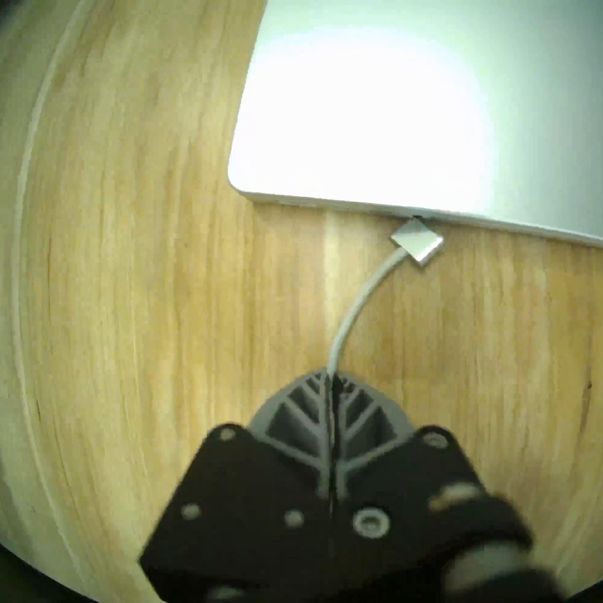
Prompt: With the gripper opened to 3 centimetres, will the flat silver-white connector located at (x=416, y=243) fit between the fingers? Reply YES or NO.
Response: YES

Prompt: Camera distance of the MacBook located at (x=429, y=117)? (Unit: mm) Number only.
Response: 100

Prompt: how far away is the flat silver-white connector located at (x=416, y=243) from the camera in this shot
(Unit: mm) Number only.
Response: 110

